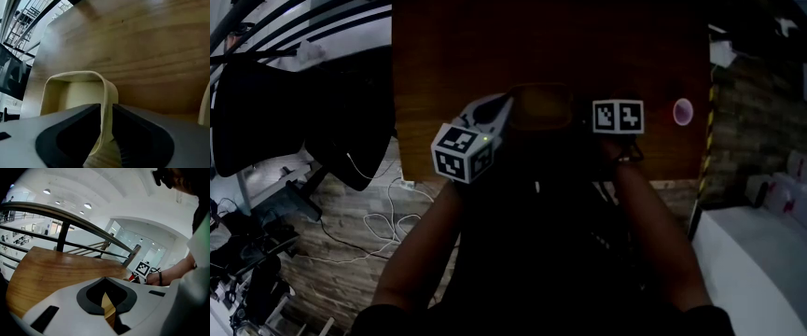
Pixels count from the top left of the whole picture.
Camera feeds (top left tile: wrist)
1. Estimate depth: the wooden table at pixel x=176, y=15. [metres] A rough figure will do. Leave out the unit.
0.13
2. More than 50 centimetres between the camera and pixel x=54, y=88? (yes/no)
no
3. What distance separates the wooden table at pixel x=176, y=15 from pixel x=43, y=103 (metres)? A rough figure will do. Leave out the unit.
0.30
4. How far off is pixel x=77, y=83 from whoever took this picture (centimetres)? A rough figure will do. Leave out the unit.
21
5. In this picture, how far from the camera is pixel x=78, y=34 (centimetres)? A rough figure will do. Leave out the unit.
29
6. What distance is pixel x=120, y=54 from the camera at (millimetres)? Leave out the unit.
189
